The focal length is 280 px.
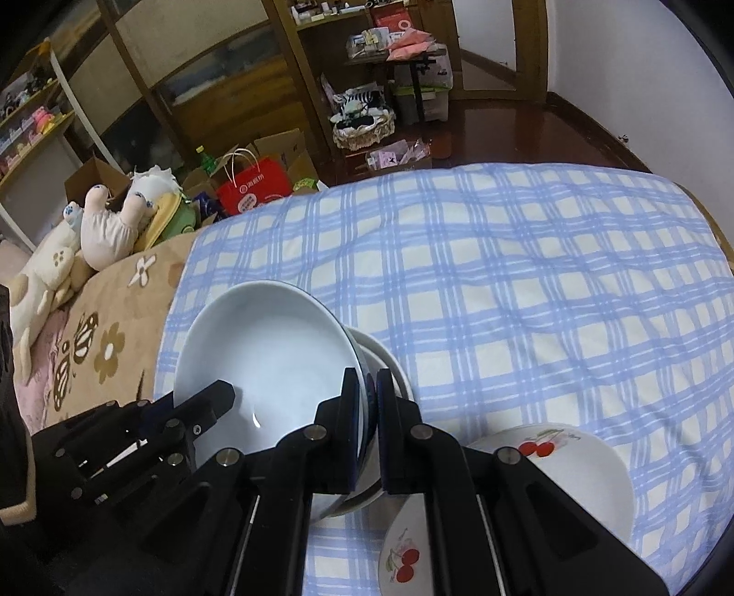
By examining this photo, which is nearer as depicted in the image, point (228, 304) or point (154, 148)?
point (228, 304)

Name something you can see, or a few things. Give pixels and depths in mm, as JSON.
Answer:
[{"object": "white cherry-patterned bowl", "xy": [574, 463], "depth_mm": 138}, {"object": "checked cloth", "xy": [528, 284], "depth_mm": 232}]

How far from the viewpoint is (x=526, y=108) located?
131.9 centimetres

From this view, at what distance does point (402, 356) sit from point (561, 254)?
0.200 m

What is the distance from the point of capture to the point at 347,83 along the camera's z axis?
107.8 centimetres

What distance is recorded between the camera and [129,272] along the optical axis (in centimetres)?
43.7

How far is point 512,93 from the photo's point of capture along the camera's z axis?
133.7 cm

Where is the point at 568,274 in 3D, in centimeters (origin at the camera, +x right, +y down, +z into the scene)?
(19.7, -2.9, 22.4)

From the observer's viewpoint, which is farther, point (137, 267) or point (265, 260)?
point (137, 267)

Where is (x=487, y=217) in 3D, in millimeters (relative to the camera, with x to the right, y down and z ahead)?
(137, -99, 289)

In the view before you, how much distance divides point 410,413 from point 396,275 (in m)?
0.195

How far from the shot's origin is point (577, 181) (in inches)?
10.83

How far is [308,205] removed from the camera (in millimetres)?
364

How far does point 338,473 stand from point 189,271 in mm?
405

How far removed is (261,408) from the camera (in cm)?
15.4

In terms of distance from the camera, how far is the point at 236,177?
81.7 cm

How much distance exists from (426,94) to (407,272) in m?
1.318

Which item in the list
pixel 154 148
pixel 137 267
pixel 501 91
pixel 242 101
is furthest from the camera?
pixel 501 91
